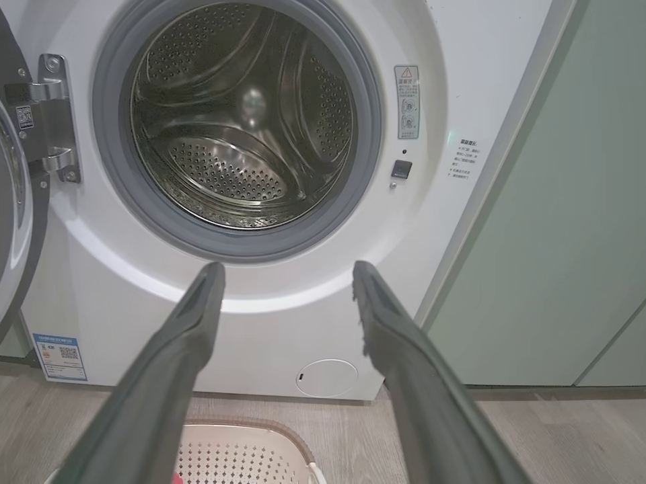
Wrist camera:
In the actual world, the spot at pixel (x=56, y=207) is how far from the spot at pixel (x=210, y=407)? 43.0 cm or so.
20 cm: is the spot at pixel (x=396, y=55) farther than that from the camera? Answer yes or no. Yes.
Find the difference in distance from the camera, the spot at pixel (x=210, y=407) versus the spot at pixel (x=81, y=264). by 18.2 cm
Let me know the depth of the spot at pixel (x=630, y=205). That's 49.5 cm.
